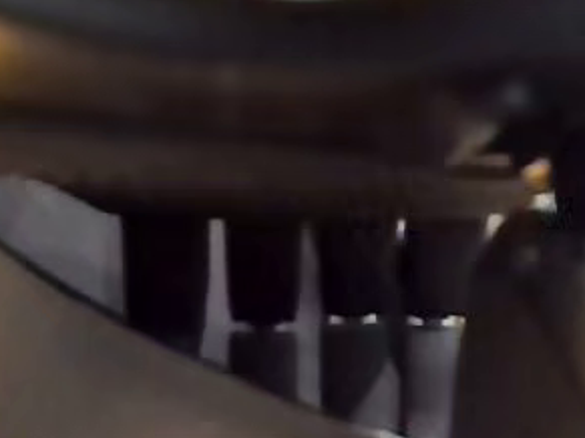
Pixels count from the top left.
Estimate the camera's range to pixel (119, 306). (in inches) 5.6 inches.
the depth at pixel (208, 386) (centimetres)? About 8.4 centimetres from the camera.
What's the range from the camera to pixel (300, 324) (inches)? It's 4.5 inches away.
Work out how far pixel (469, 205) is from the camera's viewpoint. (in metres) That's 0.072 metres.
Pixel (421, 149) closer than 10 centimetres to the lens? yes
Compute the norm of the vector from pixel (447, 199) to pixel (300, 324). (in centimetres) Somewhere around 5.0 centimetres.
